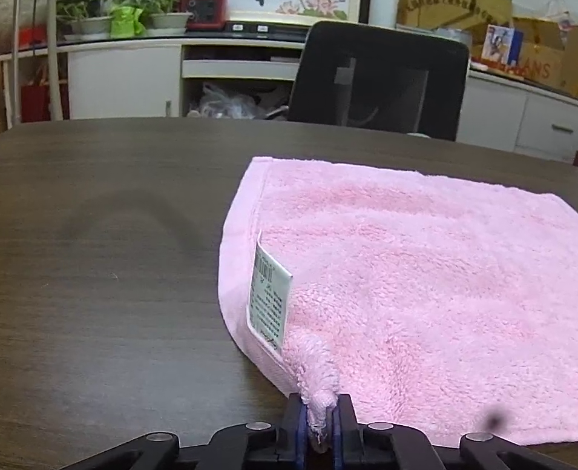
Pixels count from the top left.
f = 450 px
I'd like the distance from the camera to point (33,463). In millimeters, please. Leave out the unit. 132
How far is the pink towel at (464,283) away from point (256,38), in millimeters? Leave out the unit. 1463
